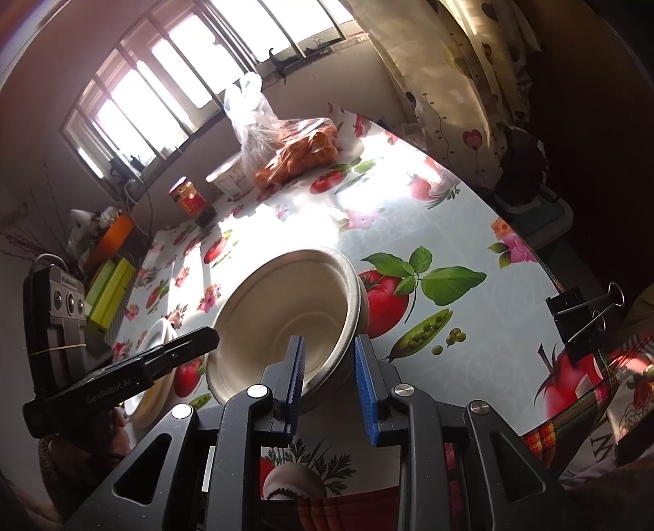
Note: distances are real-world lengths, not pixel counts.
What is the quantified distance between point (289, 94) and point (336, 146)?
0.978ft

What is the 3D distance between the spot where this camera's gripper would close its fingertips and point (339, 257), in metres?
0.063

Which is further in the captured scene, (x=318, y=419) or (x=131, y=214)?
(x=131, y=214)

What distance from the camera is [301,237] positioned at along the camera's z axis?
320mm

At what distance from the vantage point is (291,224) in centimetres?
35.6

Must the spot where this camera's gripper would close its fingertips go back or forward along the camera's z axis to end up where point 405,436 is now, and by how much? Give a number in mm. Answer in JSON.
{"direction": "back", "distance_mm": 64}

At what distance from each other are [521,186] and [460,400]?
2.018 feet

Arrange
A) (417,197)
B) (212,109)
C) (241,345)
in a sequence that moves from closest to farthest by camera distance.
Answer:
(241,345), (417,197), (212,109)

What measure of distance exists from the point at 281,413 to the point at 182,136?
886mm

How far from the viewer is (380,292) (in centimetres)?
20.8

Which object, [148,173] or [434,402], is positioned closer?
[434,402]

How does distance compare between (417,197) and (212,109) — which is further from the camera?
(212,109)

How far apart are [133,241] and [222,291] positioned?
0.761 metres

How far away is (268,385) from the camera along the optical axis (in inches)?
3.30

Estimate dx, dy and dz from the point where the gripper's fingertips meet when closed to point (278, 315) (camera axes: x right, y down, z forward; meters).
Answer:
(-0.042, -0.004, 0.081)

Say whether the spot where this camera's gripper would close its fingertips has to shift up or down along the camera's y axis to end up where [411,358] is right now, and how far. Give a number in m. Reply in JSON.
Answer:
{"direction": "down", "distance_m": 0.019}

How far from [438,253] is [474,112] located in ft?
1.191

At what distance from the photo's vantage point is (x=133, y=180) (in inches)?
27.05

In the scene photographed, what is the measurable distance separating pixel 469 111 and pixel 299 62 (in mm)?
490

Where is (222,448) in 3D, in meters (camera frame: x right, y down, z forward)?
(-0.027, 0.045, 0.051)

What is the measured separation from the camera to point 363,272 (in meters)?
0.232

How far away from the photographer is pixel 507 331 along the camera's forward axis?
13.3 centimetres

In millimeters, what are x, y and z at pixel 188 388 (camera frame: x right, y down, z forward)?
(-171, 137, 256)

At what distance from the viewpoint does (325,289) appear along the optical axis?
19.2 cm

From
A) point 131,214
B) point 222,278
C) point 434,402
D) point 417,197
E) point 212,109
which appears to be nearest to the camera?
point 434,402

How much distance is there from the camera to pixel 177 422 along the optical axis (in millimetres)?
58

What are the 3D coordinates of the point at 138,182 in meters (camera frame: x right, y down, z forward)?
(-0.695, -0.353, 0.691)
